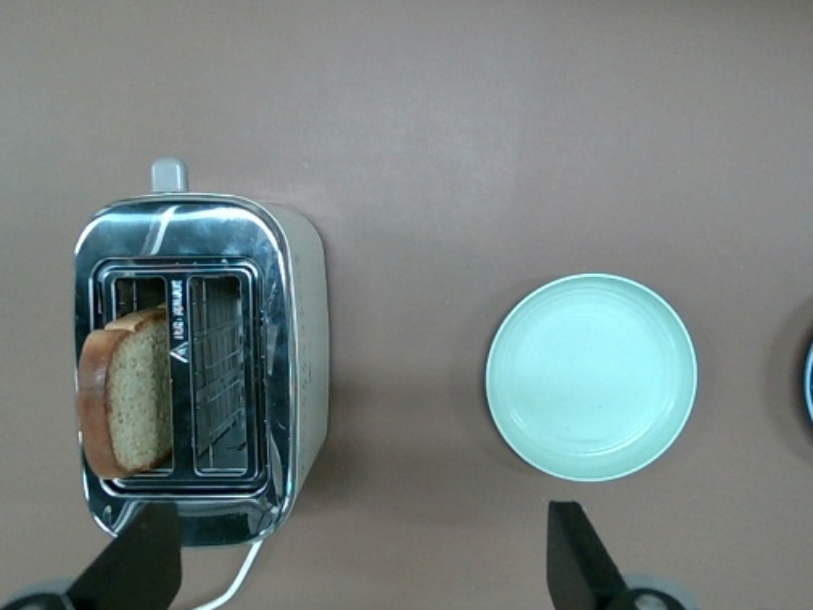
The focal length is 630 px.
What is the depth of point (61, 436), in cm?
61.7
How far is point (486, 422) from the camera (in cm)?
60.8
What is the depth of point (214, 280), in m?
0.451
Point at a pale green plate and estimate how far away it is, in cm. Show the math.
Position in the image: (591, 377)
Edge pixels: (485, 378), (697, 378)
Size in the image = 697 - 485 = 212 px
Physical size ~ 20.0 cm
Depth = focal length * physical size / size in the image = 630 * 20.0 / 212 = 59.4 cm
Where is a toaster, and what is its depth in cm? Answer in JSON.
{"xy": [297, 353], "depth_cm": 43.3}
